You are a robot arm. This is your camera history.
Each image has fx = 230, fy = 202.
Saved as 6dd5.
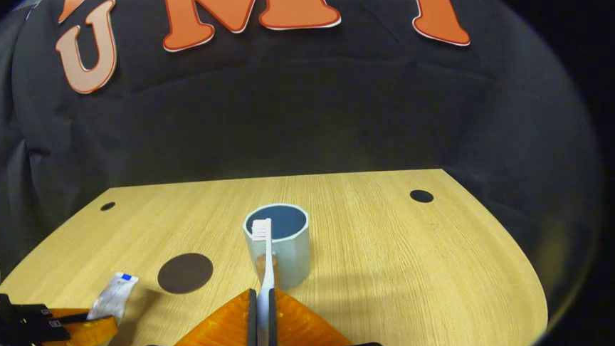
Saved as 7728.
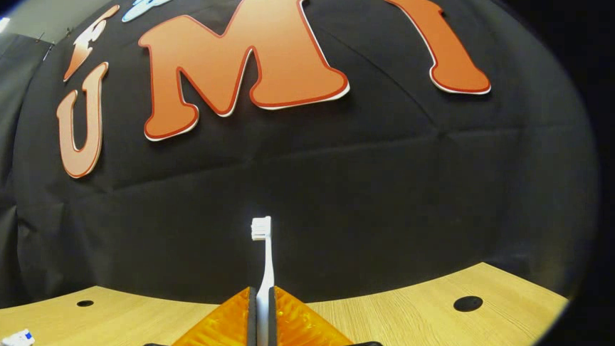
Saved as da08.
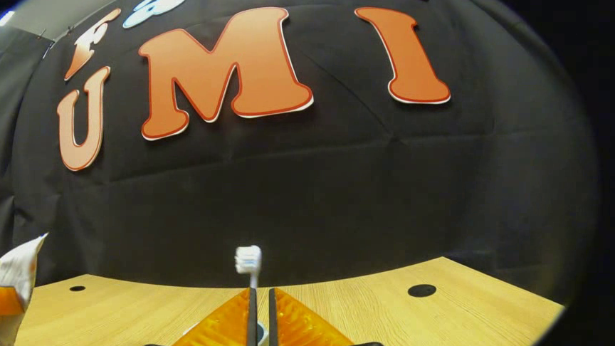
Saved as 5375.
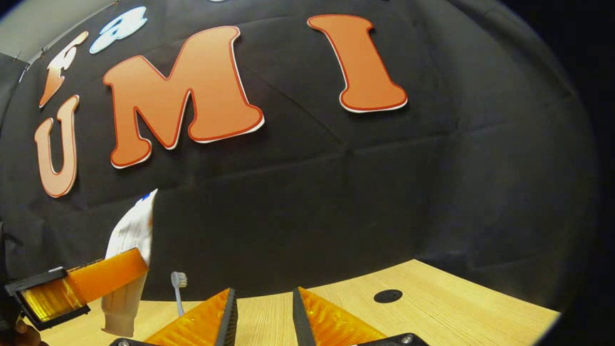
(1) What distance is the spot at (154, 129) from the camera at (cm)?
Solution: approx. 38.0 cm
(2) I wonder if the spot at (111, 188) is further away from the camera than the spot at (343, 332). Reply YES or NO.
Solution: YES
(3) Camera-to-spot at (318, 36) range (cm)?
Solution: approx. 41.2 cm
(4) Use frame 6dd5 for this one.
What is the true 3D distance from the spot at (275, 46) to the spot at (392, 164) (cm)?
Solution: approx. 40.4 cm
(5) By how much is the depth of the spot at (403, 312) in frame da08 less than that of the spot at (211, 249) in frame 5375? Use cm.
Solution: 15.6 cm
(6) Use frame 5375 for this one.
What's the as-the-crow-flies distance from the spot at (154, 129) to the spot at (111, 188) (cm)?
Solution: approx. 19.1 cm
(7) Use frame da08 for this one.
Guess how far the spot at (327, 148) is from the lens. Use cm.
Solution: approx. 40.4 cm
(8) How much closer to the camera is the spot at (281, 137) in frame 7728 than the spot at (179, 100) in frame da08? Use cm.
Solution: 5.3 cm
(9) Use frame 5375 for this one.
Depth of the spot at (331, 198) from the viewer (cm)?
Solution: approx. 42.8 cm
